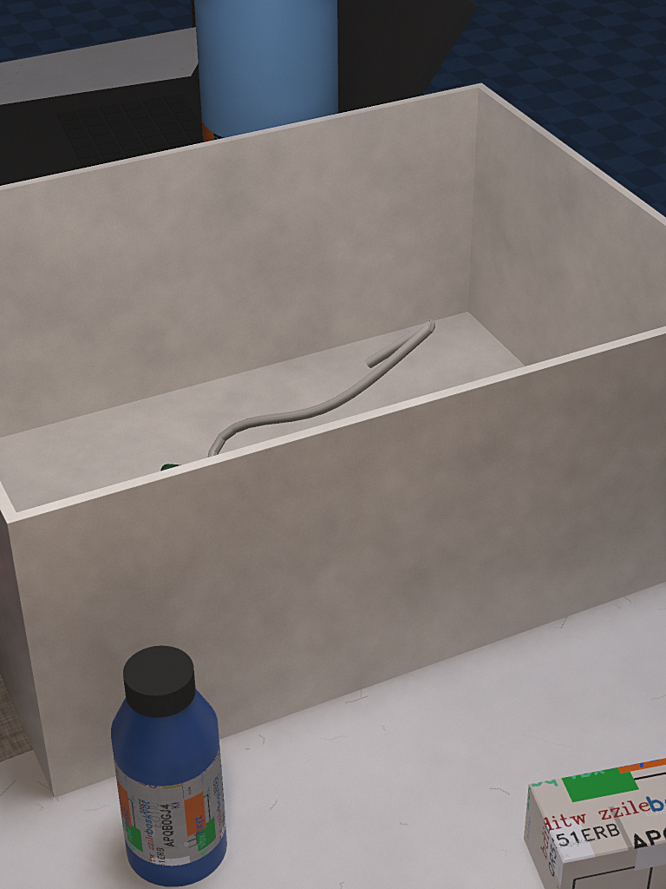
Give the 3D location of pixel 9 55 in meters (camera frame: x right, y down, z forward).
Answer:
(-0.683, -0.823, 3.350)

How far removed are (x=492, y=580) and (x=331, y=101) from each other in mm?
345

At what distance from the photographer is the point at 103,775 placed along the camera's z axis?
2.522 feet

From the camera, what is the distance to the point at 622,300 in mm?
922

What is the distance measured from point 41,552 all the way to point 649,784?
0.291 meters

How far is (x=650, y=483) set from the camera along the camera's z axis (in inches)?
32.72

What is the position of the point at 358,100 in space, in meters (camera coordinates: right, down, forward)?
(0.019, -0.255, 1.174)

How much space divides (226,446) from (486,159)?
252 millimetres

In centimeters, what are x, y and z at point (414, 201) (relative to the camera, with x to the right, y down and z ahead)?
(5.3, -15.9, 103.7)

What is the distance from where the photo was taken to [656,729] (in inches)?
31.27

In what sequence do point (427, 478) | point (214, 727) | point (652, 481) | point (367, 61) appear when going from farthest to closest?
point (367, 61) → point (652, 481) → point (427, 478) → point (214, 727)

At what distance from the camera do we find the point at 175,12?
353.4cm

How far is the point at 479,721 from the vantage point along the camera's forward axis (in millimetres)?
800

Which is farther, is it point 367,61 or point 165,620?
point 367,61

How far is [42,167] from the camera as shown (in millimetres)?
1279

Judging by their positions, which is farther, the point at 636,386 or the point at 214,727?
the point at 636,386

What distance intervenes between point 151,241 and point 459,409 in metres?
0.302

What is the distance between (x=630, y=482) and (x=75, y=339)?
0.361 meters

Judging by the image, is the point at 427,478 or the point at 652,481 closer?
the point at 427,478

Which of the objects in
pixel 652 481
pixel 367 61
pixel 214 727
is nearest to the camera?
pixel 214 727

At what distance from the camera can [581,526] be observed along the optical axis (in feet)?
2.708

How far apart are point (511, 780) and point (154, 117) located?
768mm

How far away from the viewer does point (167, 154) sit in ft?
3.080
